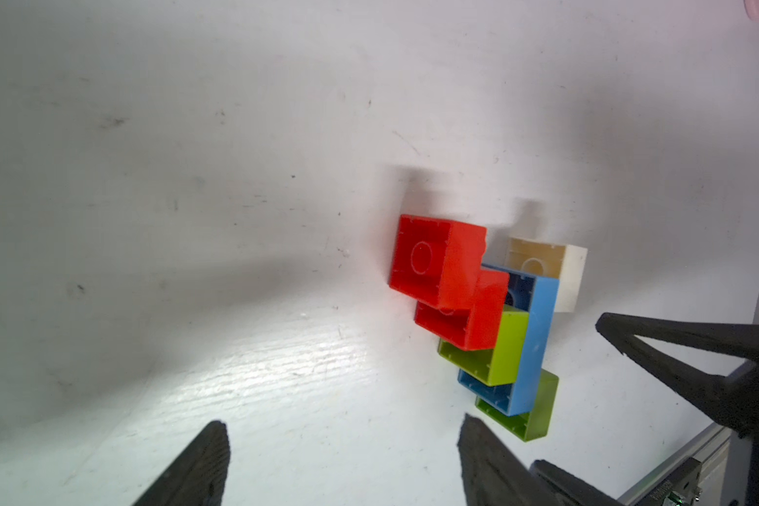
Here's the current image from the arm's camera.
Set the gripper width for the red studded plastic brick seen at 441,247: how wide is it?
3.5 cm
